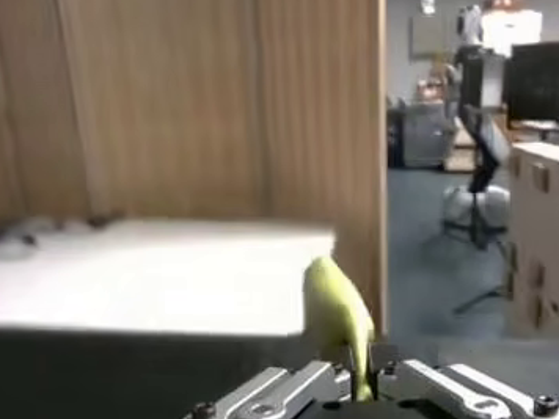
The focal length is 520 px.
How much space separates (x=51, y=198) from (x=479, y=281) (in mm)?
2211

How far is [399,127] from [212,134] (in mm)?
5544

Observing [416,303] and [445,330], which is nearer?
[445,330]

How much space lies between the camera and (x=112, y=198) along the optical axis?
4.950ft

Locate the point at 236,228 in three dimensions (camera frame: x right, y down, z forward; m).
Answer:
(-0.098, 0.045, 1.237)

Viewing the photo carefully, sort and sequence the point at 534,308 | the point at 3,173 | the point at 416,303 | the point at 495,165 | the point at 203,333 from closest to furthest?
the point at 203,333
the point at 534,308
the point at 3,173
the point at 416,303
the point at 495,165

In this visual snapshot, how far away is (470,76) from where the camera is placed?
298.0 centimetres

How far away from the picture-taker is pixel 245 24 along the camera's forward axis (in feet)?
4.540

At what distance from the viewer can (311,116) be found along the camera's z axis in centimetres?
124.3

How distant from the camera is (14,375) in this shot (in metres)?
0.624

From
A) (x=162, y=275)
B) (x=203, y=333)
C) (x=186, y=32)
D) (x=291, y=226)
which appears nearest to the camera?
(x=203, y=333)

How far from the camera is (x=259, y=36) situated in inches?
54.41

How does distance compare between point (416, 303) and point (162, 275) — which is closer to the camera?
point (162, 275)

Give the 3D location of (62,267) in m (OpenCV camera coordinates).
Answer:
(-0.405, 0.110, 1.016)

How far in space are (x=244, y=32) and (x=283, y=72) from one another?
6.60 inches

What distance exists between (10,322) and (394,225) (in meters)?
3.523

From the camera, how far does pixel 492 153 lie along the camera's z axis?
348.5cm

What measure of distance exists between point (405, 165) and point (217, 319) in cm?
615.4

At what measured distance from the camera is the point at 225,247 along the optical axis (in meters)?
1.089

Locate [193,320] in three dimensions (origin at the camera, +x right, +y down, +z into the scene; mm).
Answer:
(-121, 160, 752)

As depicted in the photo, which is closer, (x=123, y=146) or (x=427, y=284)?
(x=123, y=146)

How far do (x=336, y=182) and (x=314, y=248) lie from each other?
20.4cm

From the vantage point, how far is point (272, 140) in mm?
1435
